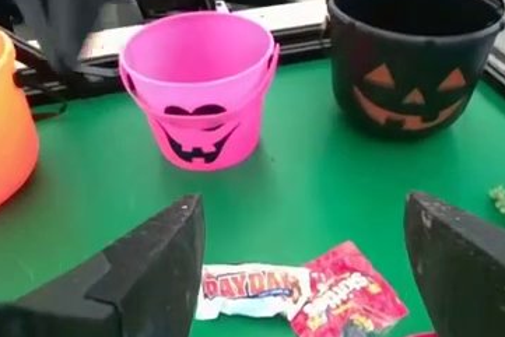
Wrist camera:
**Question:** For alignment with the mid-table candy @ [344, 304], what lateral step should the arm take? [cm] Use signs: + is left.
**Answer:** -5.5

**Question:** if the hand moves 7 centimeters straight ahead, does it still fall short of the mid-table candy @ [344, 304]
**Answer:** Yes.

